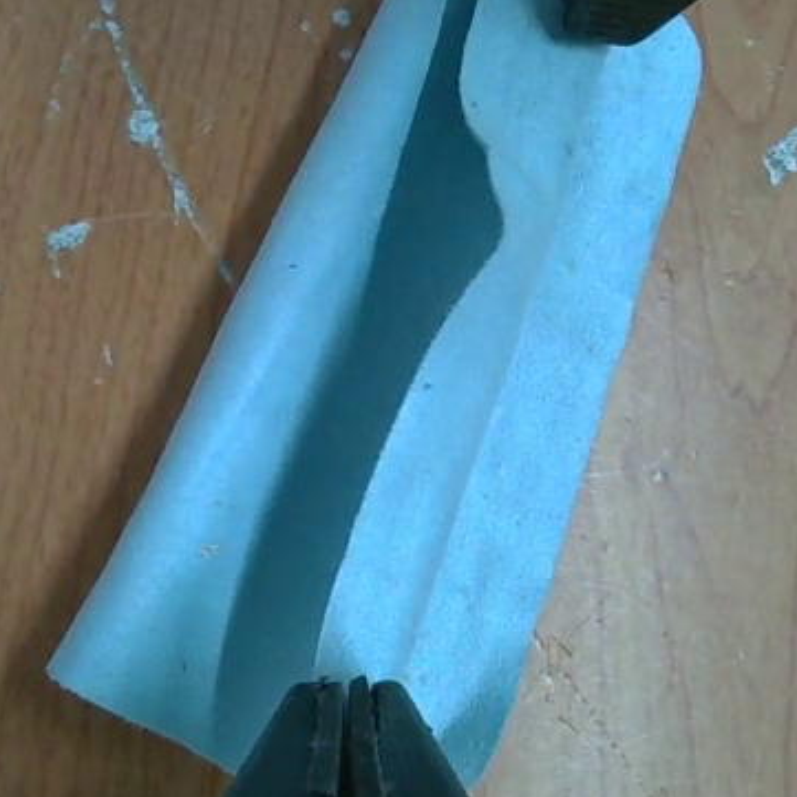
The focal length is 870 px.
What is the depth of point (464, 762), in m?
0.119
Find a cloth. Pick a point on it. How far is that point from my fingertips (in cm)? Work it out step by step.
Where the fingertips would meet: pixel (347, 738), depth ≈ 9.5 cm
Cloth: pixel (409, 398), depth ≈ 11.9 cm
Ahead = object depth - fingertip depth = 11.9 - 9.5 = 2.4 cm
Right of the fingertips ≈ 0.9 cm
Down from the fingertips ≈ -3.8 cm
Straight-line distance = √(ahead² + right² + down²) = √(2.4² + 0.9² + (-3.8)²) = 4.6 cm
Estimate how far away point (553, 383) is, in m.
0.133
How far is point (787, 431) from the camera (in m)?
0.142
